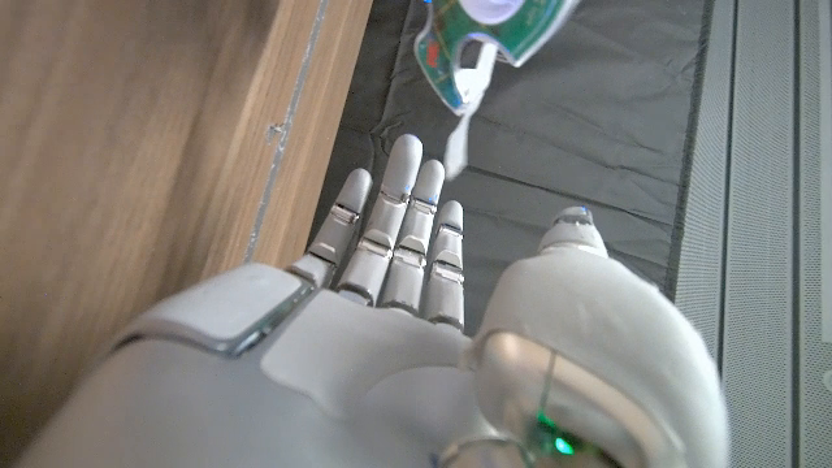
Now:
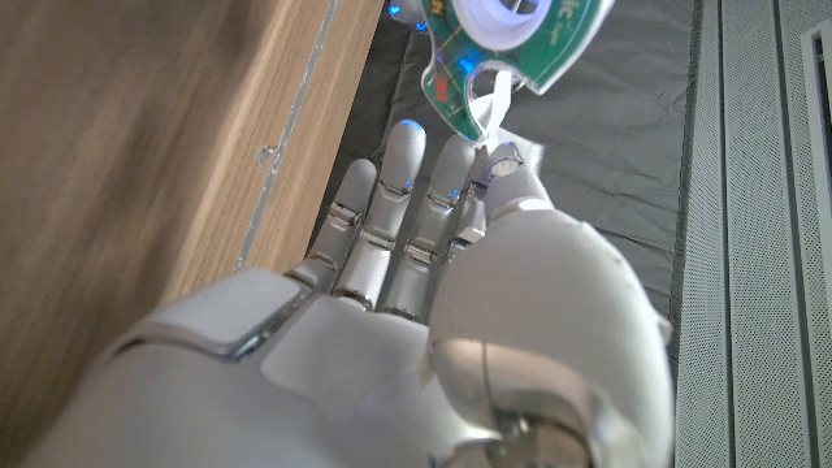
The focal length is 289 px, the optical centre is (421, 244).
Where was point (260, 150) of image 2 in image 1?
[268, 127]
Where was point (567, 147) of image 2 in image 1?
[569, 119]
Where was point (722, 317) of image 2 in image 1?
[716, 294]
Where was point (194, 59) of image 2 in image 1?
[208, 41]
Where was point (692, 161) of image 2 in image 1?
[696, 133]
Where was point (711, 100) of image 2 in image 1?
[721, 68]
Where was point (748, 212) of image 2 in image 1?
[750, 185]
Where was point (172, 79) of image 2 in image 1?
[190, 63]
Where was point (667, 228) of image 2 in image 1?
[667, 201]
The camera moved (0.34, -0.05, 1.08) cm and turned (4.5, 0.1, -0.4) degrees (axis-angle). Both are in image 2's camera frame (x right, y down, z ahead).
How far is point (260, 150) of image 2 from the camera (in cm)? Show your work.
In image 1: (268, 127)
Lens distortion: small, but non-square pixels can throw off triangulation
Estimated depth ≈ 21.9 cm
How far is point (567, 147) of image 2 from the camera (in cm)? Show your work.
In image 1: (569, 119)
Lens distortion: small, but non-square pixels can throw off triangulation
Estimated depth ≈ 68.7 cm
